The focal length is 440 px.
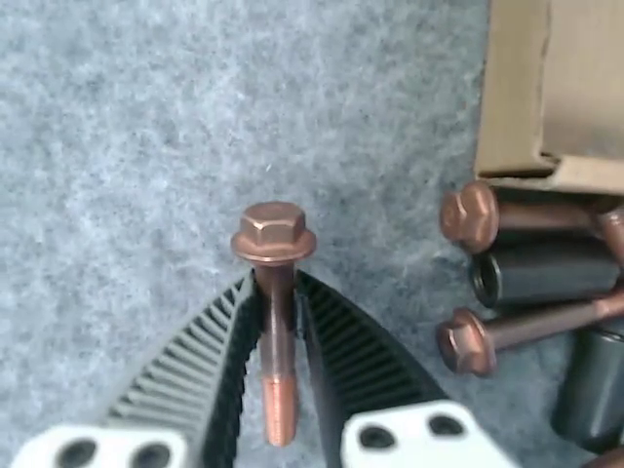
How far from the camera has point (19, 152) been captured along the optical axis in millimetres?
125

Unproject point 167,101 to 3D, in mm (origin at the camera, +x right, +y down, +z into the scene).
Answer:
(-41, -38, 124)

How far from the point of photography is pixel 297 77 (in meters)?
0.123

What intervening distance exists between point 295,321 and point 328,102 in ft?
0.203

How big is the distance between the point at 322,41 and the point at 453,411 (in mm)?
100

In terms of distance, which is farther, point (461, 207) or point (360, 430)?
point (461, 207)

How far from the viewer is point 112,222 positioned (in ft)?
0.422

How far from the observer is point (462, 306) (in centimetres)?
13.2

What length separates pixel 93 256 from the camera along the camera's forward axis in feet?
0.425

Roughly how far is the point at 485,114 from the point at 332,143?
0.045m

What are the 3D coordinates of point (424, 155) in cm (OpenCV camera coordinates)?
(3.3, -2.4, 12.9)

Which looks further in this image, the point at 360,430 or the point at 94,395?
the point at 94,395

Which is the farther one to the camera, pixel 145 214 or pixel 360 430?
pixel 145 214

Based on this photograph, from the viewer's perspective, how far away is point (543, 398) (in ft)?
0.439

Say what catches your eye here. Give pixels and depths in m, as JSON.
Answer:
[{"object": "copper bolt", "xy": [274, 235], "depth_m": 0.106}, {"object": "box", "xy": [526, 88], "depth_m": 0.112}]

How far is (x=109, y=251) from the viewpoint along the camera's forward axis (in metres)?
0.129

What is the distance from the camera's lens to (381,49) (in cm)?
12.6

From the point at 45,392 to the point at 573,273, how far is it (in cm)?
15.7
